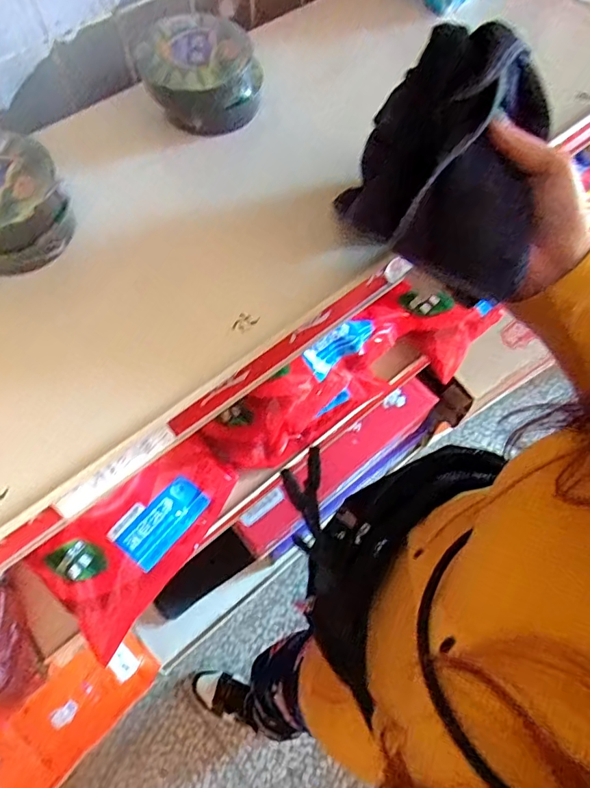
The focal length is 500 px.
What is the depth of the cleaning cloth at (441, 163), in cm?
32.8
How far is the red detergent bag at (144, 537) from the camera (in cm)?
64.7
